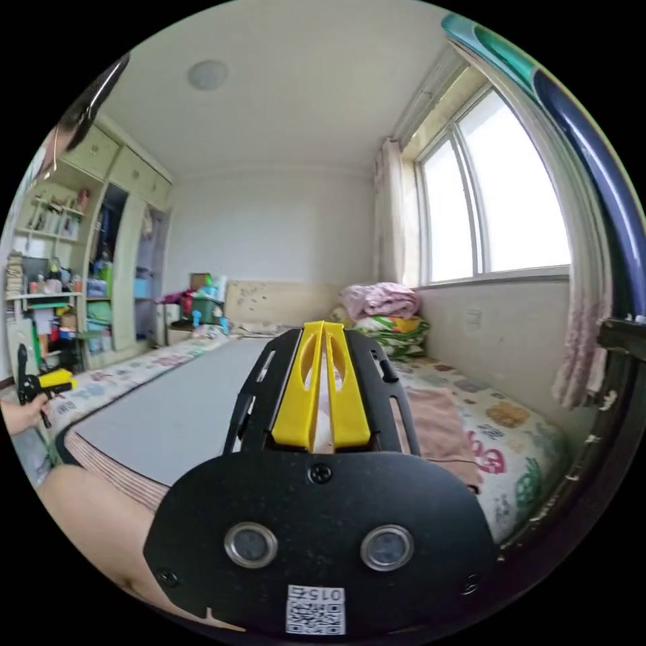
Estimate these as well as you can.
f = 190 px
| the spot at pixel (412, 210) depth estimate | 2.04 m |
